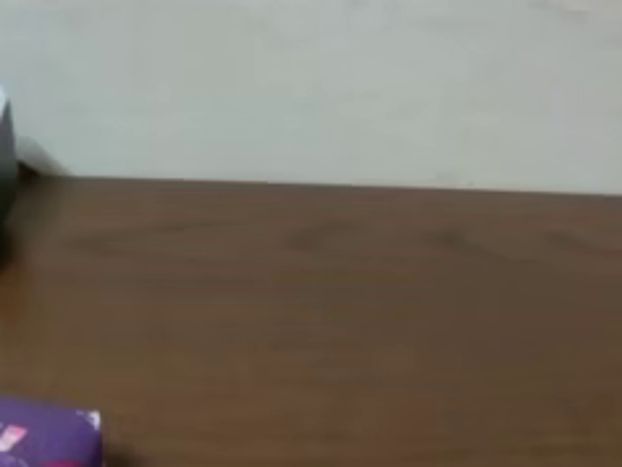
The surface at (471,439) has a depth from the camera of thirty-six centimetres.
The camera is separated from the surface at (465,66) by fifty-eight centimetres.
A string stretched from the surface at (465,66) to the surface at (206,200) would measure nineteen centimetres.
The camera depth at the surface at (447,35) is fifty-seven centimetres.
The surface at (240,405) lies at a distance from the surface at (324,242) of about seventeen centimetres.
